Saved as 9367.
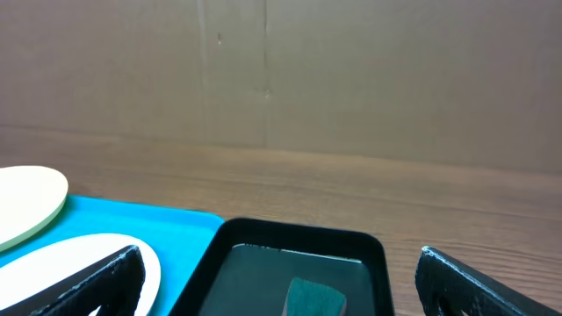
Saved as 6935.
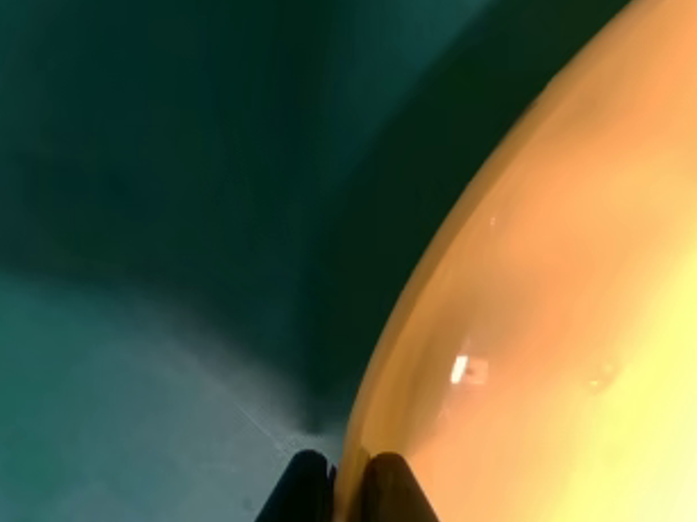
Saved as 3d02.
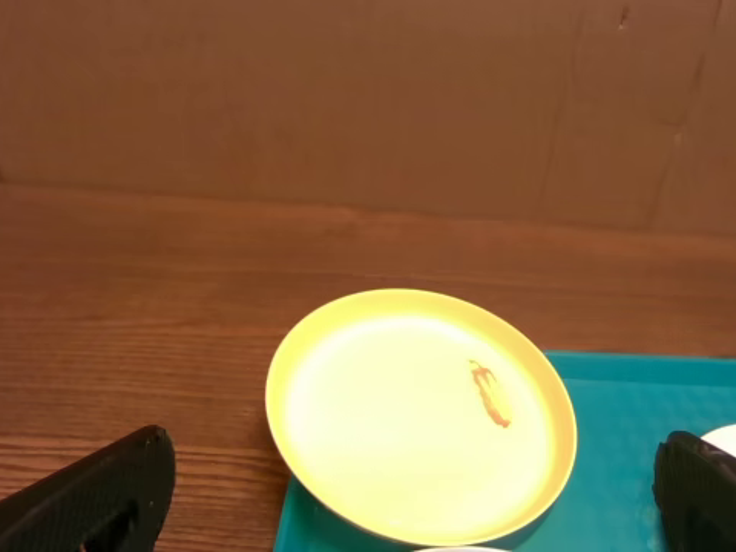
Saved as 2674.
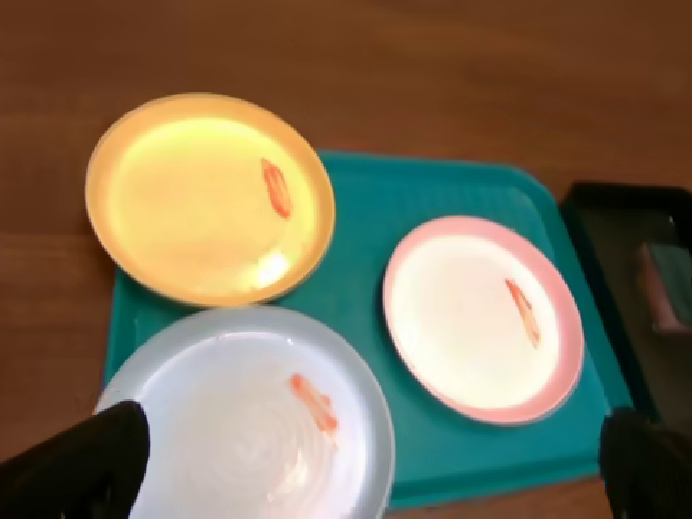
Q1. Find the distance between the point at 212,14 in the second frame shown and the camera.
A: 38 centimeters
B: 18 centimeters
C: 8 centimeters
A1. C

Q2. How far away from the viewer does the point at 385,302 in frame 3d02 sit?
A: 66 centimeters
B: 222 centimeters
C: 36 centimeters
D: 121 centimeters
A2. C

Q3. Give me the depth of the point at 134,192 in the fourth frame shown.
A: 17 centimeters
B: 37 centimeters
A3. B

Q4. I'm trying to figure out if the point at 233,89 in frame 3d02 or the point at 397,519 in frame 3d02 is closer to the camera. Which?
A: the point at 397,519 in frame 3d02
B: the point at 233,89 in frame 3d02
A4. A

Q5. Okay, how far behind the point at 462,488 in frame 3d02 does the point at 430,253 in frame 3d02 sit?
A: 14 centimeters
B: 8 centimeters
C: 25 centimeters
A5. C

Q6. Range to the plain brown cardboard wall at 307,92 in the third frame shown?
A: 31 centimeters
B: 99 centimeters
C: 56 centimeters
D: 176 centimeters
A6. C

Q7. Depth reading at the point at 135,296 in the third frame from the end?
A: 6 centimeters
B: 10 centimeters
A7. B

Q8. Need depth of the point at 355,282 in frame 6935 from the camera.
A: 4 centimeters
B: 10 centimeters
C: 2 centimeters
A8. B

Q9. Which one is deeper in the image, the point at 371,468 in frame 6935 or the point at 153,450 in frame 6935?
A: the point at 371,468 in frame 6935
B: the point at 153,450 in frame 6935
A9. B

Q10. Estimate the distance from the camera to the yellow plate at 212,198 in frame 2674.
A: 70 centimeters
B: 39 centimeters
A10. B

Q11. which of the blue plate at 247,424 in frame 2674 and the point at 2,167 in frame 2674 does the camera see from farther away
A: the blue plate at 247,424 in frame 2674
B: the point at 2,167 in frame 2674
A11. B

